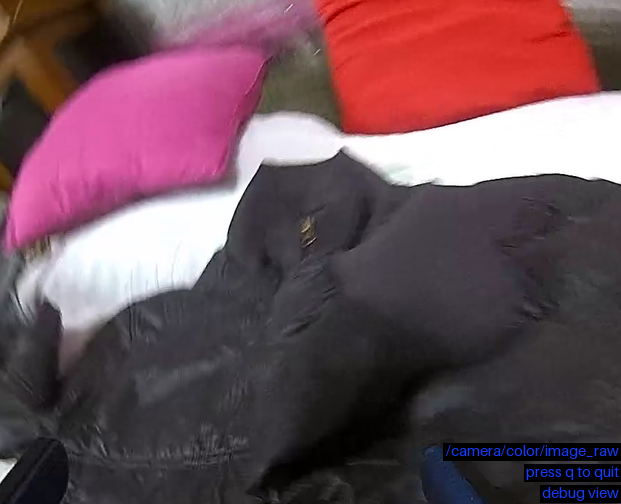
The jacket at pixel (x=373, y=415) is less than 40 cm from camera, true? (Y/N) Y.
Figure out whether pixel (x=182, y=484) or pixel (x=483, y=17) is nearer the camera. Pixel (x=182, y=484).
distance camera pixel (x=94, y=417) About 30.5 cm.
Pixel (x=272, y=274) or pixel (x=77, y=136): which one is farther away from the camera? Pixel (x=77, y=136).
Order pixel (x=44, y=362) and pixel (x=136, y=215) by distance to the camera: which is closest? Pixel (x=44, y=362).
